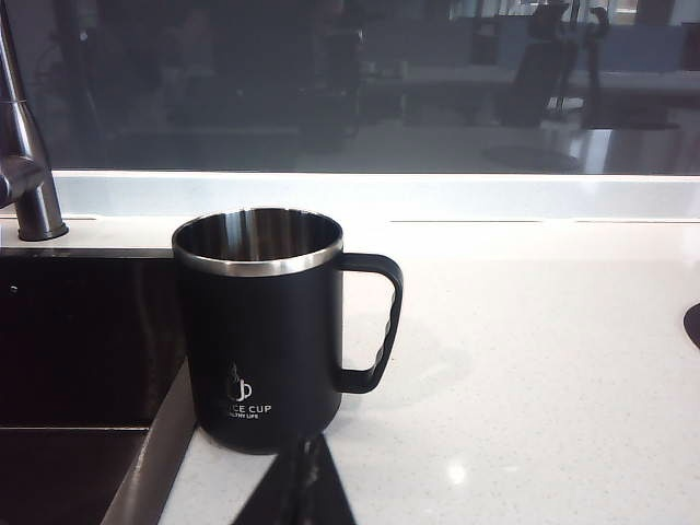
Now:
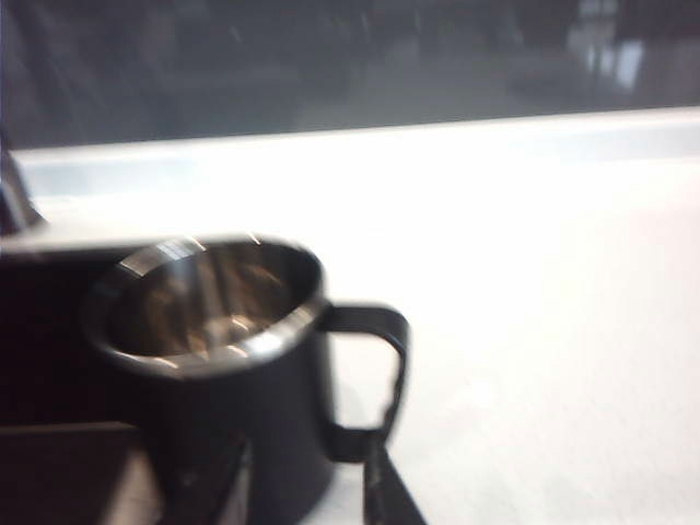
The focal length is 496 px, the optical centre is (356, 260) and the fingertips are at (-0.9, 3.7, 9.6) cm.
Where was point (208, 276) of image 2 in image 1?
[252, 226]
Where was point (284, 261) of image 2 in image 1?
[310, 223]
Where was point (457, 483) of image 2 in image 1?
[434, 422]
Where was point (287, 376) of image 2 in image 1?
[309, 293]
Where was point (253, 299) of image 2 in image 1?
[284, 245]
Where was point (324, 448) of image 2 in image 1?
[330, 376]
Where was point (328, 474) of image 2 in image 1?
[333, 398]
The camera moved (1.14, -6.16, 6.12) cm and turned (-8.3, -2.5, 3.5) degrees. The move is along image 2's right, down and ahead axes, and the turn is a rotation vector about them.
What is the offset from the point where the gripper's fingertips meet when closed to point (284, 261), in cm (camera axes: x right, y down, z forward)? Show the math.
Same point in image 1: (310, 223)
Lens distortion: small
With the camera's turn undone = (310, 223) rotated by (8.3, 2.5, -3.5) degrees = (327, 152)
Parallax in y = 152 − 261 = -109 px
Pixels from centre = 152 − 260 = -108 px
Depth = (focal length × move down − pixels from centre × move ahead) ÷ parallax = (496 × (-6.16) − (-108) × 6.12) ÷ (-109) = (-3055.36 − (-660.96)) ÷ (-109) = -2394.4 ÷ (-109) = 22.0 cm
Right of the camera = (x − centre x) × depth ÷ focal length = (284 − 356) × 22.0 ÷ 496 = -3.2 cm
Down from the camera = (y − centre y) × depth ÷ focal length = (261 − 260) × 22.0 ÷ 496 = 0.0 cm
From the fingertips = (right, down, depth) − fingertips = (-3.2, 0.0, 22.0) − (-0.9, 3.7, 9.6) = (-2.3, -3.7, 12.4) cm
Would the fingertips close on that exact spot? no
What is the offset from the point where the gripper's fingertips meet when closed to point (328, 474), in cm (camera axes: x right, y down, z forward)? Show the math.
Same point in image 1: (333, 398)
Lens distortion: small
With the camera's turn undone = (333, 398) rotated by (8.3, 2.5, -3.5) degrees = (361, 323)
Parallax in y = 323 − 474 = -151 px
Pixels from centre = 323 − 260 = 63 px
Depth = (focal length × move down − pixels from centre × move ahead) ÷ parallax = (496 × (-6.16) − 63 × 6.12) ÷ (-151) = (-3055.36 − 385.56) ÷ (-151) = -3440.92 ÷ (-151) = 22.8 cm
Right of the camera = (x − centre x) × depth ÷ focal length = (328 − 356) × 22.8 ÷ 496 = -1.3 cm
Down from the camera = (y − centre y) × depth ÷ focal length = (474 − 260) × 22.8 ÷ 496 = 9.8 cm
From the fingertips = (right, down, depth) − fingertips = (-1.3, 9.8, 22.8) − (-0.9, 3.7, 9.6) = (-0.4, 6.1, 13.2) cm
Would the fingertips close on that exact spot? no
